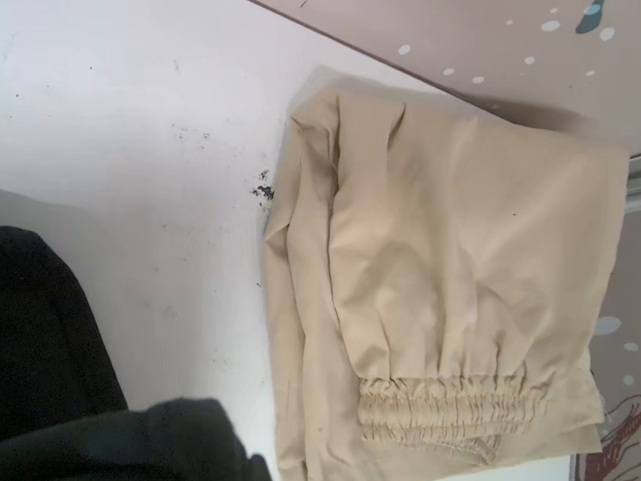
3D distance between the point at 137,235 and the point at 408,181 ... 20.4 cm.
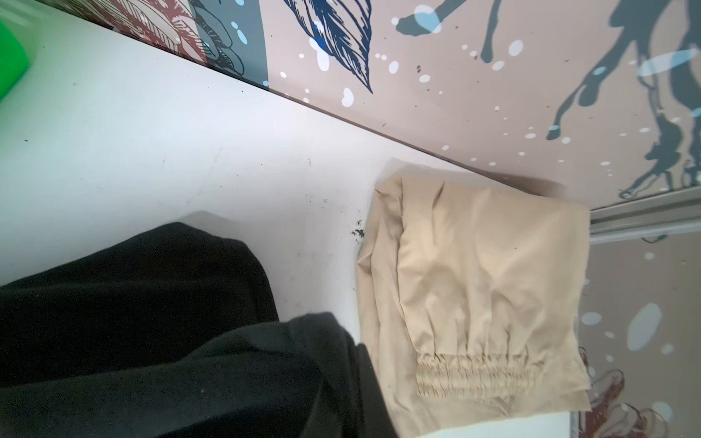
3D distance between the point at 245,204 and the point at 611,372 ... 54.9 cm.
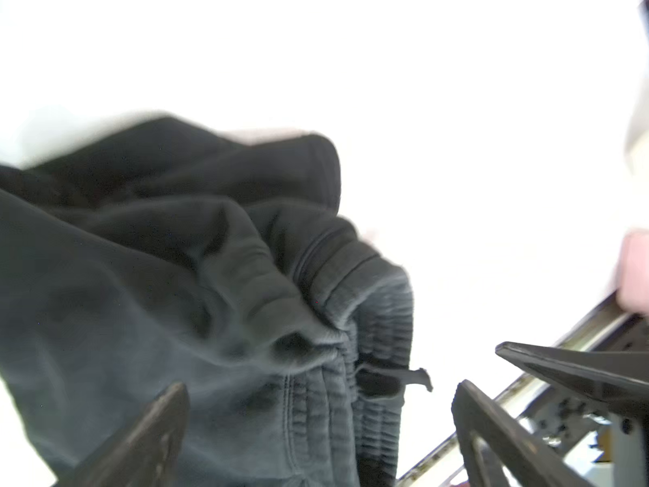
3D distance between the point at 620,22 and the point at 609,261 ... 26.5 cm.
